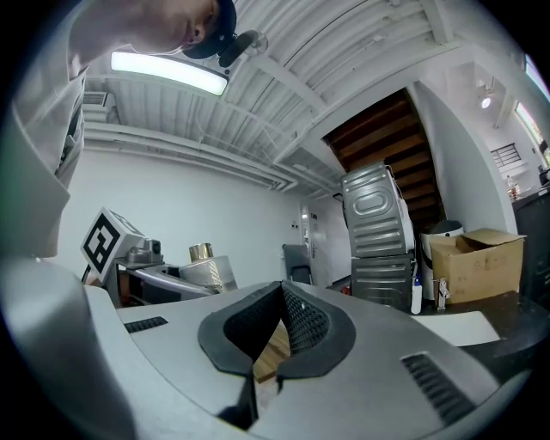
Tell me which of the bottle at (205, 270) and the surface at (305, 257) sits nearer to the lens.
The bottle at (205, 270)
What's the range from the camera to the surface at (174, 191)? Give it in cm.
147.9 cm
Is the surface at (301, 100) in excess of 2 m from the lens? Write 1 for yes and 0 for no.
0
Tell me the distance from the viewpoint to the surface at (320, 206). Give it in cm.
341.7 cm
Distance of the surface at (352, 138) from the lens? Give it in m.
1.484 m
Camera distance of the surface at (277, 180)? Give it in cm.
234.7 cm
